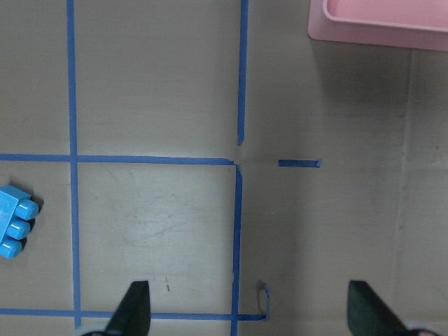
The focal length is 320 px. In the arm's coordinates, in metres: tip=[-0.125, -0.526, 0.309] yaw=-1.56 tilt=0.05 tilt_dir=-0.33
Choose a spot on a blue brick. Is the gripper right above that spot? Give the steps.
Blue brick: at (15, 220)
Where the gripper would land: (232, 194)
Error right in the picture ≈ -0.308 m
Error up in the picture ≈ -0.028 m
Picture right, in the arm's axes = (cos(yaw), sin(yaw)) = (cos(-1.56), sin(-1.56)) = (0.011, -1.000)
Picture up, in the arm's axes = (-sin(yaw), cos(yaw)) = (1.000, 0.011)
Move = error right × picture right + error up × picture up = -0.308 × (0.011, -1.000) + (-0.028) × (1.000, 0.011) = (-0.031, 0.308) m
Target = tip + move = (-0.125, -0.526) + (-0.031, 0.308) = (-0.156, -0.218) m
Length of the move = √((-0.031)² + 0.308²) = 0.310 m
Lined up (within 0.02 m)? 0.310 ≥ 0.02, so no
